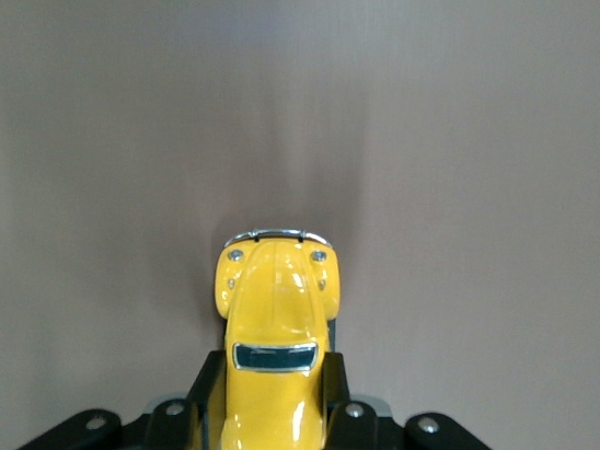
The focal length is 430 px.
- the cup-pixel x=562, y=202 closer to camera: Not in view
